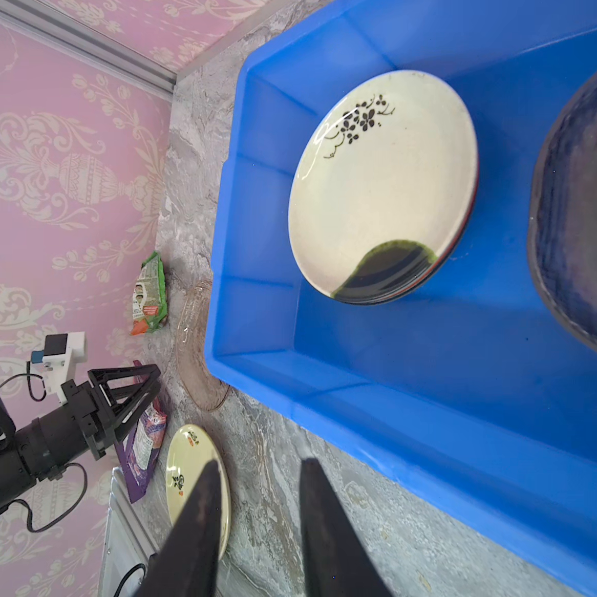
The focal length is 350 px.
Input: As a diptych made by cutting this image in two, which panel shows the part of the blue plastic bin near (x=589, y=461), right or left?
Output: Right
Input: If the blue plastic bin near (x=589, y=461) had to be moved to sit on the centre marker, should it go right or left?
Output: Left
